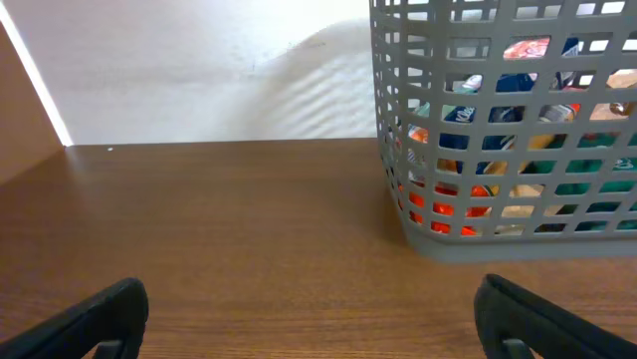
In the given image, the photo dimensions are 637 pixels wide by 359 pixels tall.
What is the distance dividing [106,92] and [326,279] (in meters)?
0.567

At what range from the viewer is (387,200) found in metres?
0.430

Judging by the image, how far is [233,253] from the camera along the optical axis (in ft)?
1.176

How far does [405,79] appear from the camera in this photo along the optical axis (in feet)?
0.840

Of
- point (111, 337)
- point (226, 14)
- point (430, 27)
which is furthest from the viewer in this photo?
point (226, 14)

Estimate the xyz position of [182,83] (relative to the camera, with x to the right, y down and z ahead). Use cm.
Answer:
(-24.9, -17.8, 59.0)

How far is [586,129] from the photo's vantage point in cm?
23.1

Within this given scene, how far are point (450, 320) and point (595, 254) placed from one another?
0.580 feet

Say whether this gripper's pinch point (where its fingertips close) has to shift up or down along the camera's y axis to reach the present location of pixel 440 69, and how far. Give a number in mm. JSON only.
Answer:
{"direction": "up", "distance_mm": 110}

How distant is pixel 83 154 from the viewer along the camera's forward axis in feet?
2.059

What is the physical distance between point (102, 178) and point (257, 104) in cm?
29.1

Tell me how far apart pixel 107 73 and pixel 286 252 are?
1.655ft

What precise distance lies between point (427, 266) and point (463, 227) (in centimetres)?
5.5

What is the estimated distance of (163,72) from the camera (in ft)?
1.909

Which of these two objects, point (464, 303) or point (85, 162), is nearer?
point (464, 303)

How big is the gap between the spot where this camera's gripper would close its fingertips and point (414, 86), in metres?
0.202

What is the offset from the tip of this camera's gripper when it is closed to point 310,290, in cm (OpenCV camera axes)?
(-0.7, 7.1, 21.3)

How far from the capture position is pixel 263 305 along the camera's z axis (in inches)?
11.66

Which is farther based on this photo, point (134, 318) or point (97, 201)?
point (97, 201)

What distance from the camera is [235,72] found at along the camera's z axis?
575 mm

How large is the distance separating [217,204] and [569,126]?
15.41 inches

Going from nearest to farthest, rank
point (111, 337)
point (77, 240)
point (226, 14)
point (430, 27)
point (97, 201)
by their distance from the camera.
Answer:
point (111, 337) → point (430, 27) → point (77, 240) → point (97, 201) → point (226, 14)

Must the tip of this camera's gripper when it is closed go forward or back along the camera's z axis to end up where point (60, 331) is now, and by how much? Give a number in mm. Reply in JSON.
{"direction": "back", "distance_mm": 31}

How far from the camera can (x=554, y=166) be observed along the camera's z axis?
0.251m

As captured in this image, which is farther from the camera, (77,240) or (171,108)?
(171,108)

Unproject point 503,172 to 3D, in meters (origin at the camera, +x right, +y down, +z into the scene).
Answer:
(0.152, -0.007, 0.264)

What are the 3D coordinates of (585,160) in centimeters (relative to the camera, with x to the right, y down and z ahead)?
(21.1, -1.6, 25.3)
